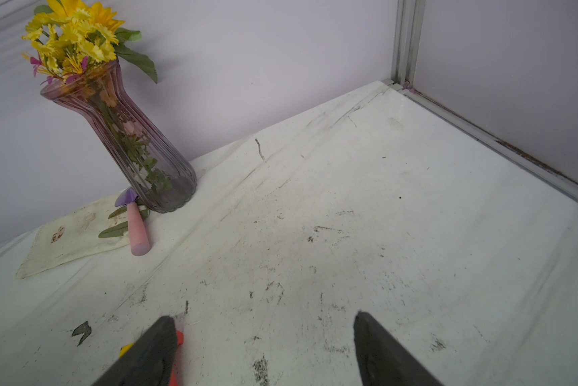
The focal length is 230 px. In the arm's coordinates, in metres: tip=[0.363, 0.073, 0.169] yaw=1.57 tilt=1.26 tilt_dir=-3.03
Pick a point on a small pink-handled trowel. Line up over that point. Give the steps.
Small pink-handled trowel: pixel (136, 227)
Where the gripper would land: (318, 381)
Error right in the picture ~ -0.249 m
Error up in the picture ~ 0.191 m
Picture right, in the arm's axes = (cos(yaw), sin(yaw)) = (cos(1.57), sin(1.57)) = (0.001, 1.000)
Picture up, in the arm's axes = (-sin(yaw), cos(yaw)) = (-1.000, 0.001)
Move = error right * picture right + error up * picture up = -0.249 * (0.001, 1.000) + 0.191 * (-1.000, 0.001) = (-0.191, -0.249) m
Goal = tip + move = (0.363, 0.073) + (-0.191, -0.249) = (0.172, -0.176) m
Distance to move = sqrt((-0.191)**2 + (-0.249)**2) = 0.314 m
Lined up to begin with (within 0.02 m)? 0.314 >= 0.02, so no
